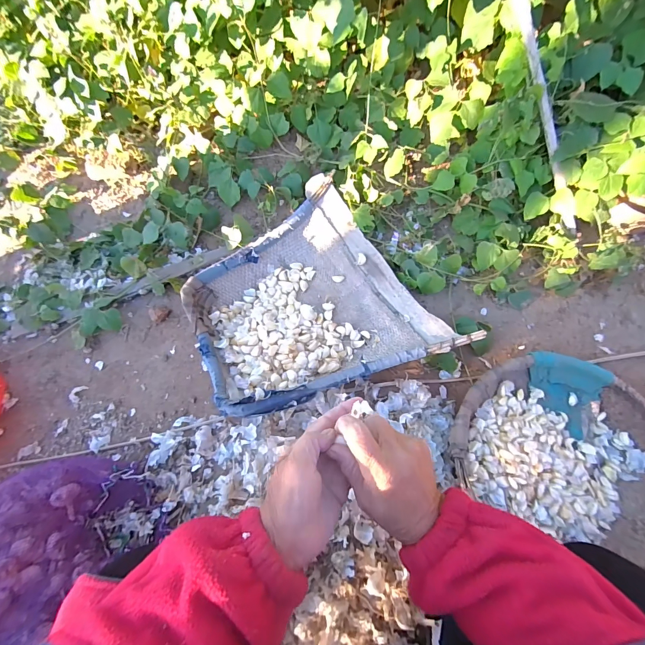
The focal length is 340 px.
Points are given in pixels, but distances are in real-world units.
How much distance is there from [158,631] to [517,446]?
69.4cm

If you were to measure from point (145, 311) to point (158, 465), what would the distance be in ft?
1.389

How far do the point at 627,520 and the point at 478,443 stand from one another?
0.314 m

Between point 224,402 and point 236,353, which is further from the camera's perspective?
point 236,353

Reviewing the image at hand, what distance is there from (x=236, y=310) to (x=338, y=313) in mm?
267

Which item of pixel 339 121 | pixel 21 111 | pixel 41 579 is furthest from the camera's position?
pixel 21 111

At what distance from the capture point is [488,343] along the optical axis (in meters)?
0.843

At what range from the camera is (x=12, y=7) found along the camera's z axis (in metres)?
1.068

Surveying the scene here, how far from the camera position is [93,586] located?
299 mm

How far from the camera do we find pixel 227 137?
1.004m

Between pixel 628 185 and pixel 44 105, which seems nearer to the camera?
pixel 628 185

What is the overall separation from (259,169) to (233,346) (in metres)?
0.538

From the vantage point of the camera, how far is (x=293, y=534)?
0.875ft

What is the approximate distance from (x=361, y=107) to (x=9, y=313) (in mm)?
1167

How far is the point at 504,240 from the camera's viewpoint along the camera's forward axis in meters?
0.866

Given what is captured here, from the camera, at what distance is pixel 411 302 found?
85.1 centimetres

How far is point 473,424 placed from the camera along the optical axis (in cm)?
70.7

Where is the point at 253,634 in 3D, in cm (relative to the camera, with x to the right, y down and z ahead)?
(-4.7, 21.4, 23.2)

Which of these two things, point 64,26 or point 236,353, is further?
point 64,26

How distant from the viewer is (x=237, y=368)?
80.0 cm

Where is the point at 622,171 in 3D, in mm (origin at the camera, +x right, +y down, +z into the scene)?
(700, -353, 790)

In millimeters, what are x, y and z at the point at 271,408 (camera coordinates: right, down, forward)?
(-105, 176, 695)

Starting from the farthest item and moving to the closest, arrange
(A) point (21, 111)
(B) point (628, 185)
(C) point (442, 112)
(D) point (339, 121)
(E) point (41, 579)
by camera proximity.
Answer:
(A) point (21, 111) > (D) point (339, 121) > (C) point (442, 112) > (B) point (628, 185) > (E) point (41, 579)
